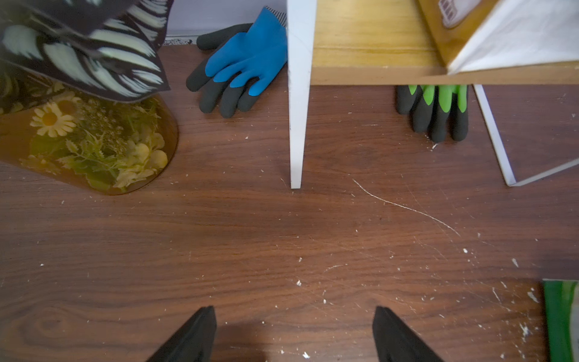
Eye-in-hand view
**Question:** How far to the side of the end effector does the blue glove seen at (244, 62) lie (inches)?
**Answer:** left 2.5 inches

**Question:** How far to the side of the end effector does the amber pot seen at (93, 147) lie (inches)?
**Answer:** left 7.2 inches

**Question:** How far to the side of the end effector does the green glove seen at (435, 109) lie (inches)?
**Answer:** right 7.9 inches

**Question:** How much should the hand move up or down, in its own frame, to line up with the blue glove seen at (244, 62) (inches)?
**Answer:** up 4.5 inches

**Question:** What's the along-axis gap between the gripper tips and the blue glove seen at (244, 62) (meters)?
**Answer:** 0.272 meters

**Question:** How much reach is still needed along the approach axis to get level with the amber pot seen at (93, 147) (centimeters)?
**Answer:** 12.6 centimeters

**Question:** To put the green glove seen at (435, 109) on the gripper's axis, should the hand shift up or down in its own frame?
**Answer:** up

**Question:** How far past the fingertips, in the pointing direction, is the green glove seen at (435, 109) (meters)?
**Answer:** 0.236 meters

